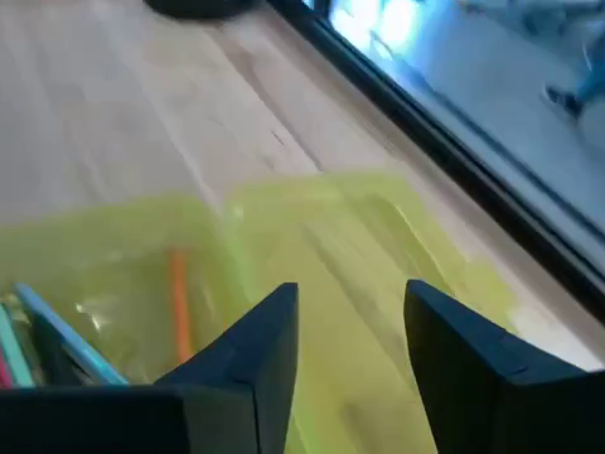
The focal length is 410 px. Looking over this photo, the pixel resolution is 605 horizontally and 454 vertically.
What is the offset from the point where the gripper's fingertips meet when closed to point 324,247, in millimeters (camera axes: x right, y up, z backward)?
(2, 6, -159)

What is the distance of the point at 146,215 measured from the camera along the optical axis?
25.1 centimetres

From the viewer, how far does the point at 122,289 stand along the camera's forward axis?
0.229m

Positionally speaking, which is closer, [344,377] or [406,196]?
[344,377]

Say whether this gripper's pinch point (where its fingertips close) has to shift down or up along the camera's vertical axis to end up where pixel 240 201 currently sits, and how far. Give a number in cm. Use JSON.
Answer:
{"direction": "up", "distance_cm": 3.7}

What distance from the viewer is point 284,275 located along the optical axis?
9.85 inches

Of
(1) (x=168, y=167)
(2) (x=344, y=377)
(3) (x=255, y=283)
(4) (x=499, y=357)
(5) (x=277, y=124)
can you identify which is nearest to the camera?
(4) (x=499, y=357)

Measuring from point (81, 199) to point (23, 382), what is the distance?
0.402 ft

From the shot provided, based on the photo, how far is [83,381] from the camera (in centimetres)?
19.2

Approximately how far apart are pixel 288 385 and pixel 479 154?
299 millimetres

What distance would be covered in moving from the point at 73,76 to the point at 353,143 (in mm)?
241

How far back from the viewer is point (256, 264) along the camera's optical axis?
0.253 meters

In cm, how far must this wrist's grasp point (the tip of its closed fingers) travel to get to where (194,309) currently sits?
14.0

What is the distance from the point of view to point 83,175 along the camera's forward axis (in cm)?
27.8

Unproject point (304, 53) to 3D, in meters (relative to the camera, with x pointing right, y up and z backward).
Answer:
(0.002, 0.180, -0.424)

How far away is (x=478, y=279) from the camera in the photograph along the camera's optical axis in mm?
267

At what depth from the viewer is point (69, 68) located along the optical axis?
349mm

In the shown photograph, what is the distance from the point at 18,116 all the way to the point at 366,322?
0.291m

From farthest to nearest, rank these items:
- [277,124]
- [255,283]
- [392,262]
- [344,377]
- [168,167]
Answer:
[277,124]
[168,167]
[392,262]
[255,283]
[344,377]

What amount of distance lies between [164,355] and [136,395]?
0.190m

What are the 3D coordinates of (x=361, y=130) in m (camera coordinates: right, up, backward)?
(0.051, 0.084, -0.354)

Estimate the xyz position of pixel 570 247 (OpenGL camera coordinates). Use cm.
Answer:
(18.8, -1.5, -28.1)

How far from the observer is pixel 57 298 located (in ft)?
0.721

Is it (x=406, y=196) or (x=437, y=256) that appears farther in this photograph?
(x=406, y=196)

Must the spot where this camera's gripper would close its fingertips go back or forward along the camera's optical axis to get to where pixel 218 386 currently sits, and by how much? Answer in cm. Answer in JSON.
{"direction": "back", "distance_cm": 5.2}

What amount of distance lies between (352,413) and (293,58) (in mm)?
341

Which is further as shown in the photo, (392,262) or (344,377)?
(392,262)
